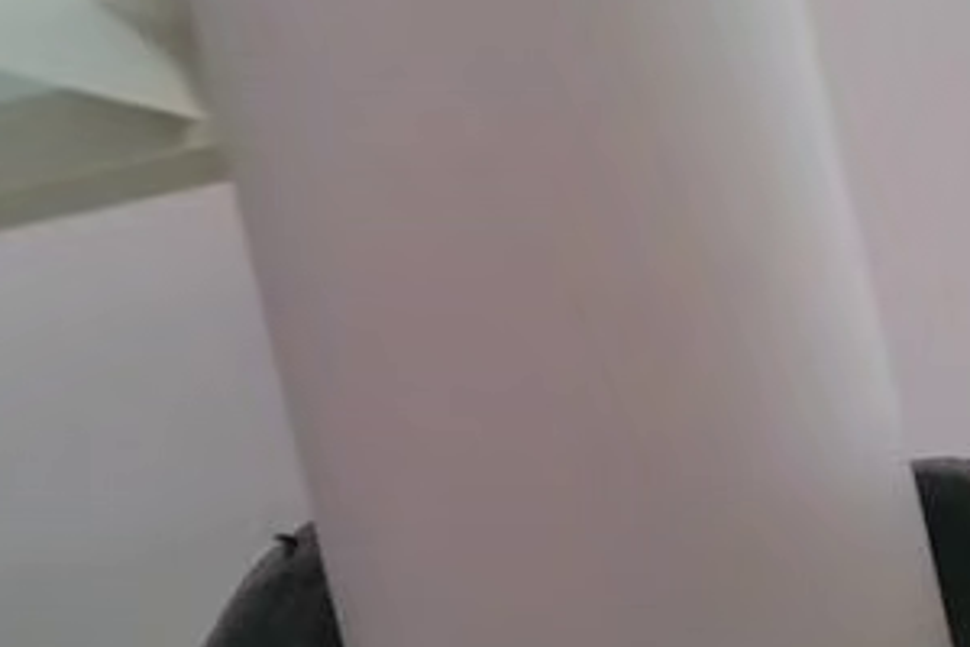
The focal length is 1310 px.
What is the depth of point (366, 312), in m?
0.069
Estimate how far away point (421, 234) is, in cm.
6.9
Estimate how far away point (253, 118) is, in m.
0.072
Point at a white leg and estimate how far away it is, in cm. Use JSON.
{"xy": [506, 37], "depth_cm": 6.8}
